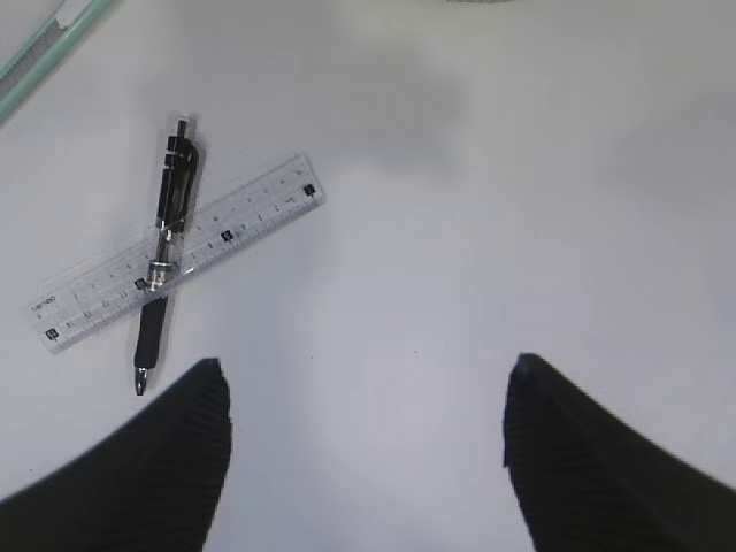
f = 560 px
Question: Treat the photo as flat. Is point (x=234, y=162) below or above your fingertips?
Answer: Above.

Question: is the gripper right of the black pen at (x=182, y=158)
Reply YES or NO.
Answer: YES.

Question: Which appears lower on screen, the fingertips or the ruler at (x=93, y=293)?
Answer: The fingertips.

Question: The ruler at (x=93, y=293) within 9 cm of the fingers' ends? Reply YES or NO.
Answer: NO.

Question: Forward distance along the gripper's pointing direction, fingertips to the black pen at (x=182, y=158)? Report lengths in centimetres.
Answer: 19.0

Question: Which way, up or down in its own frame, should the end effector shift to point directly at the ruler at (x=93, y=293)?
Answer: down

